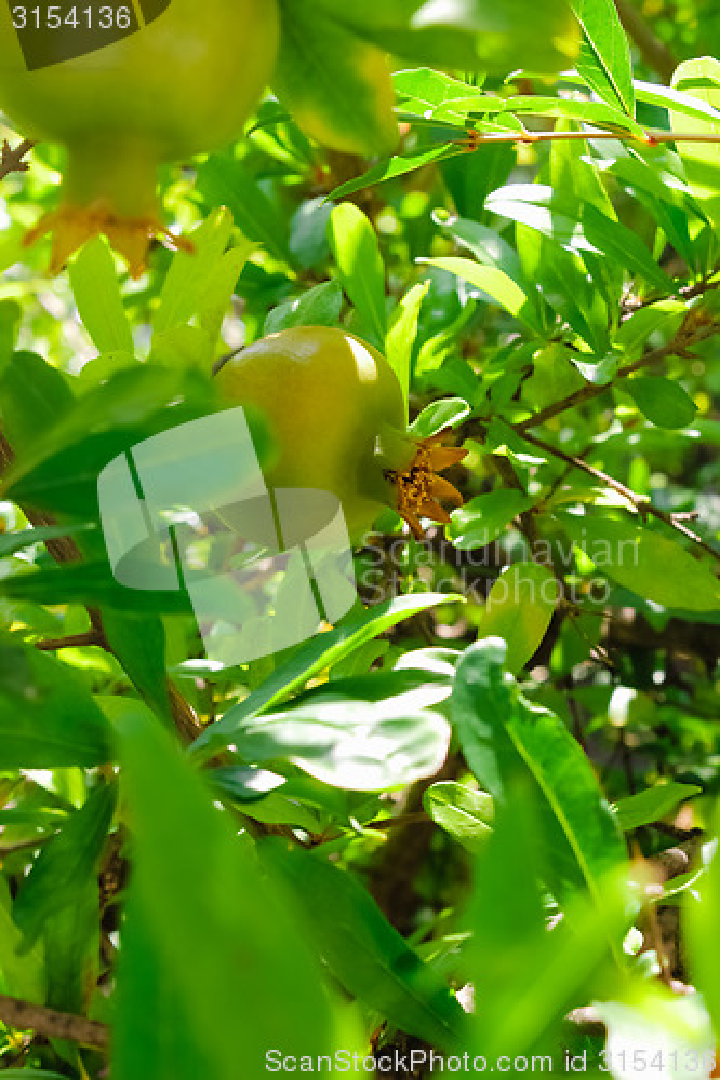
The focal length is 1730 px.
Q1. How far do you reckon the green pomegranate fruit located at x=340, y=424 is from the brown branch located at x=72, y=640? Use centimetres.
A1. About 11.0 cm, straight-line.

Q2. I want the depth gap: how far behind point x=357, y=927 is the green pomegranate fruit located at x=340, y=424? Use centimetres.
A2. 10.4 cm more distance.

Q3. Length of the straight line joining point x=174, y=888 and the pomegranate calyx located at x=427, y=482? Use centimetres.
A3. Around 30.0 cm.

Q4. In the actual world, point x=357, y=927 is how far from the green leaf located at x=316, y=662? Use centimetres.
A4. Straight line: 6.7 cm.

Q5. How far into the scene is the brown branch located at x=72, y=640, counting from the camera? Use centimetres.
A5. Around 54.7 cm.

Q6. Okay, the pomegranate calyx located at x=427, y=482 versus the green leaf located at x=316, y=662: which one's closer to the camera?
A6. The green leaf is closer.

Q7. Point x=174, y=888 or point x=561, y=783: which one is farther away from the camera?
A7. Point x=561, y=783.

